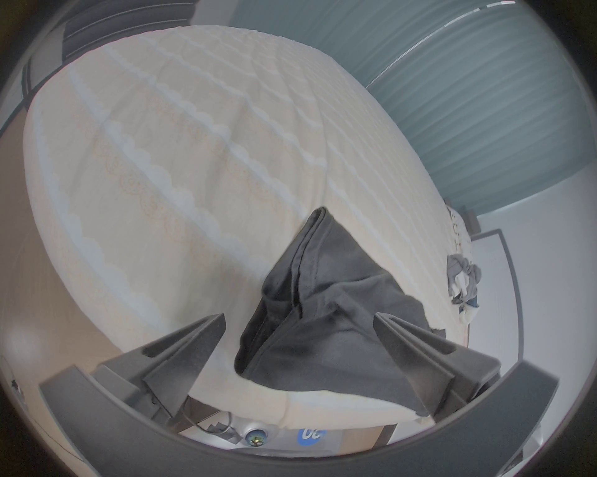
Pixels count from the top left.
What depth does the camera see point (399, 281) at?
24.8 centimetres

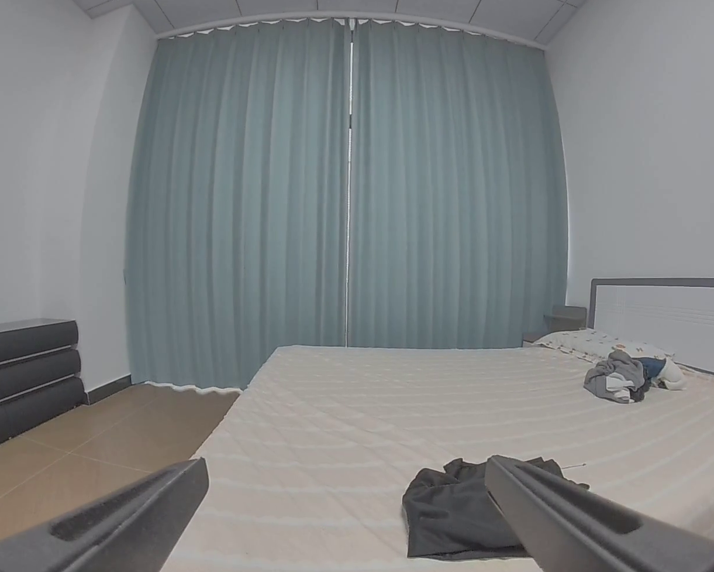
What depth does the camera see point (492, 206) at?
206.3 centimetres

